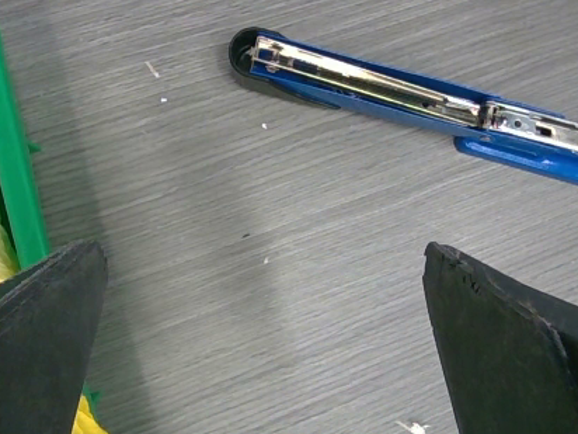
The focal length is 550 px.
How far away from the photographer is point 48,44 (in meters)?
0.28

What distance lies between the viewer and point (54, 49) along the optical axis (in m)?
0.28

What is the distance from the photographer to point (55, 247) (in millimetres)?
278

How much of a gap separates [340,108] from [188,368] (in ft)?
0.53

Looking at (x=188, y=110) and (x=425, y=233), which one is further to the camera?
(x=425, y=233)

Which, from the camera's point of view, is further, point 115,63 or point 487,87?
point 487,87

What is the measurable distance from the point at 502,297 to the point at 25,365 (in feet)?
0.29

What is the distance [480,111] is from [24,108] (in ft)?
0.79

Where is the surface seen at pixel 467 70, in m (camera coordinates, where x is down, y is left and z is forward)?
(-0.086, -0.105, 0.321)

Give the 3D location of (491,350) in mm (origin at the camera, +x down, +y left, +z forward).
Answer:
(25, -39, 107)

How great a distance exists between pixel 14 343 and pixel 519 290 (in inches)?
3.70

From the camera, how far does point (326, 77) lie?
10.99 inches

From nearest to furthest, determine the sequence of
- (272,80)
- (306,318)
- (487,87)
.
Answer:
(272,80)
(306,318)
(487,87)

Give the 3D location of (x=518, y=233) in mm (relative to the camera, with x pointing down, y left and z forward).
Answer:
(9, -133, 323)

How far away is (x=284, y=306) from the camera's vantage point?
0.30 metres

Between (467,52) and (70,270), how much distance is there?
0.27 meters

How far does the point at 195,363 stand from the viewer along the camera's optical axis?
0.29 metres

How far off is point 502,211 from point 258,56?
16.6 cm

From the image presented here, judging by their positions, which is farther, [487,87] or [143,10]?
[487,87]

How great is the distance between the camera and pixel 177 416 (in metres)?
0.28

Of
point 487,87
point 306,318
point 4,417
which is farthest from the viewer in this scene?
point 487,87

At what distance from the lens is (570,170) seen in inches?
12.56

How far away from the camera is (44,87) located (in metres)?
0.28
